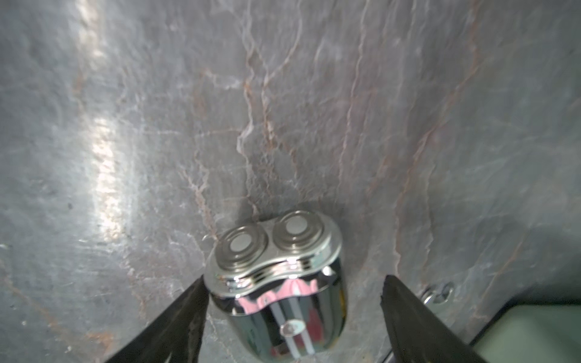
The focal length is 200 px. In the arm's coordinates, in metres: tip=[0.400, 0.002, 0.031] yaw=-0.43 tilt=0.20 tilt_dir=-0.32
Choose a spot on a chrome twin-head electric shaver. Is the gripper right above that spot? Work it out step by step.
Chrome twin-head electric shaver: at (276, 283)
Going straight down, the gripper lands at: (293, 290)
Offset right in the image ≈ -0.009 m
Offset up in the image ≈ 0.021 m
Image right, in the arm's axes = (cos(yaw), sin(yaw)) = (cos(-0.43), sin(-0.43)) = (0.909, -0.417)
Image up, in the arm's axes = (-sin(yaw), cos(yaw)) = (0.417, 0.909)
Move = offset right × image right + offset up × image up = -0.009 × (0.909, -0.417) + 0.021 × (0.417, 0.909) = (0.001, 0.023) m
New position = tip + move = (0.400, 0.002) + (0.001, 0.023) = (0.401, 0.025) m
Length of the move = √(0.001² + 0.023²) = 0.023 m
Lined up (within 0.02 m)? 0.023 ≥ 0.02, so no
